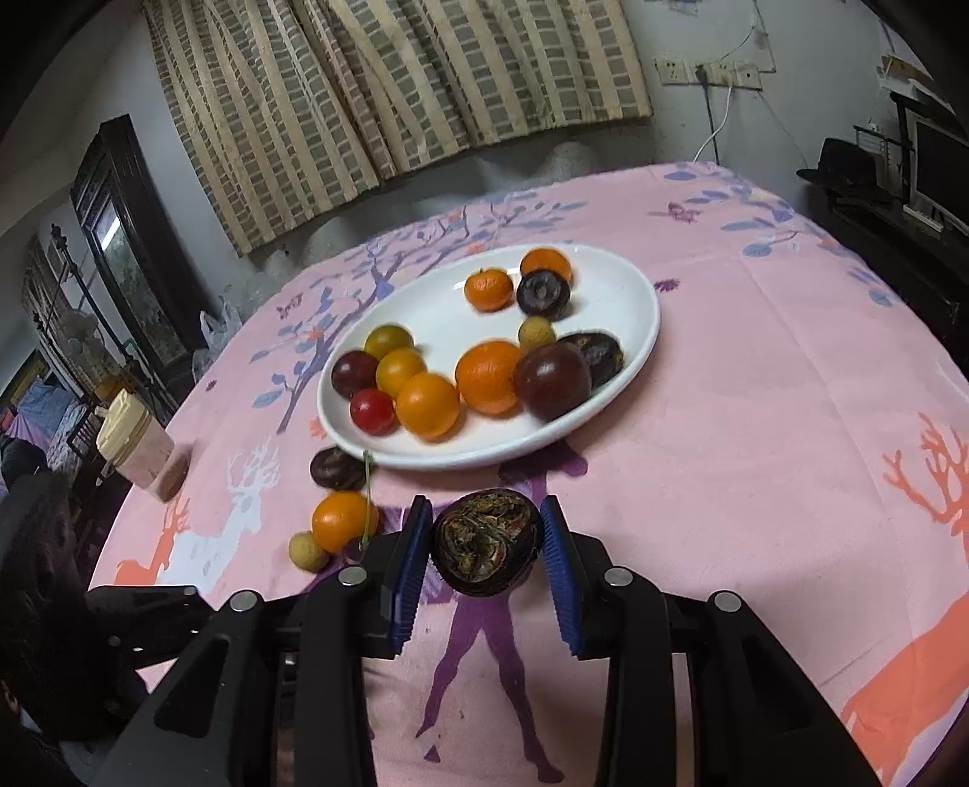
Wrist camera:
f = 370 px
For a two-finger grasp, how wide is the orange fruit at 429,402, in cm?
3.7 cm
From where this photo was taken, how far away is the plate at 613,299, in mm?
It's about 266 mm away.
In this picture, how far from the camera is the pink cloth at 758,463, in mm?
Approximately 147 mm.
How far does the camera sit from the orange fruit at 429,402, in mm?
About 208 mm.
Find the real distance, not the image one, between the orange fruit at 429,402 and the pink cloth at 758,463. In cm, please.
That's roughly 17.9 cm.
